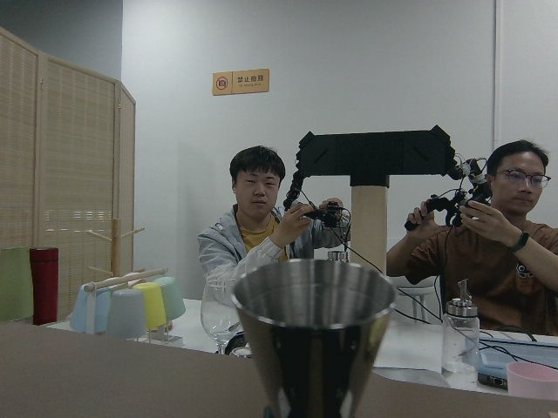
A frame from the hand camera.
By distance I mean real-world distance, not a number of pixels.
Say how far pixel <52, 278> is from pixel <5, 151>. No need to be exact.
3 ft
